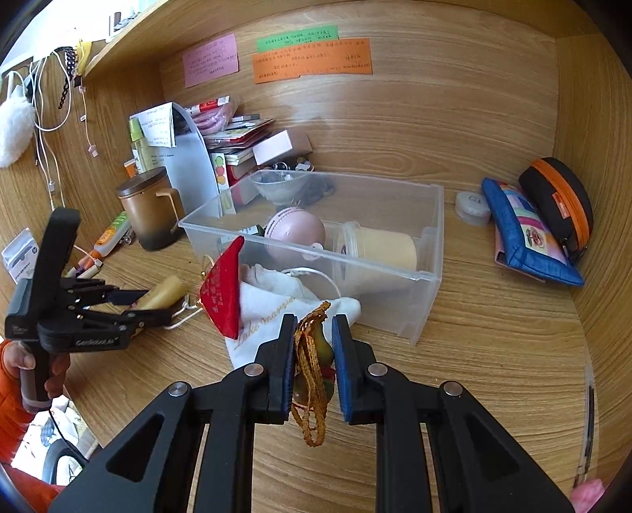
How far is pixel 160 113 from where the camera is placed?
269mm

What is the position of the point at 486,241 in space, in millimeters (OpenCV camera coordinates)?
(242, -22, 289)

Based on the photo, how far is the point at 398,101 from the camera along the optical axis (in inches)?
12.28

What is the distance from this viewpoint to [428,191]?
25.9cm

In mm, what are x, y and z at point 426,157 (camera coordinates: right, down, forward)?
(179, -161, 350)

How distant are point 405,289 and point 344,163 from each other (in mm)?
311

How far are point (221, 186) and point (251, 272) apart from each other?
0.253m

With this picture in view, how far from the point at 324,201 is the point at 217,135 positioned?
20.5 cm

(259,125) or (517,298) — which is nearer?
(517,298)

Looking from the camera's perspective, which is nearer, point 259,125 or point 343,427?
point 343,427

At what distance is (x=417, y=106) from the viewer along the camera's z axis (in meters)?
0.305

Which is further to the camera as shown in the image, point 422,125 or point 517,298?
point 422,125

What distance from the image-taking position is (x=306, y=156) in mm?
416

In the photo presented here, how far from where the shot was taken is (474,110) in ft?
0.883

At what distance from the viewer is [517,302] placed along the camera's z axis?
7.93 inches

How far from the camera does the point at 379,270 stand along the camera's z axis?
0.518 ft

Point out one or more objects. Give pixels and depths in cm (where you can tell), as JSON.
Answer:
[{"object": "orange-zipped black case", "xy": [559, 205]}, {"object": "blue pouch", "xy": [527, 236]}, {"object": "pink round case", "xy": [296, 236]}, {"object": "small gourd charm", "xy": [316, 356], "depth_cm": 10.3}, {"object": "cream jar", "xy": [380, 248], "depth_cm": 19.4}, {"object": "small round tin", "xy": [472, 206], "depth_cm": 31.5}]

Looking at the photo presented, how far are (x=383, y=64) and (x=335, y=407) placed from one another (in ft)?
1.409
